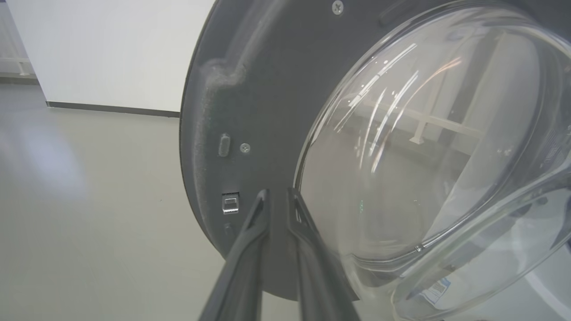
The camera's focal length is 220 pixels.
Give the 3D distance separating the point at (184, 223) and the point at (184, 265).
A) 73 millimetres
B) 37 millimetres
C) 145 millimetres
D) 286 millimetres
-> C) 145 millimetres
What depth does the camera see the point at (184, 265) at?
A) 1280 millimetres
B) 557 millimetres
C) 844 millimetres
D) 1940 millimetres
-> B) 557 millimetres
So how far away from us is the point at (184, 223) in this picture?
A) 672 millimetres
B) 1077 millimetres
C) 1727 millimetres
D) 2769 millimetres
-> A) 672 millimetres
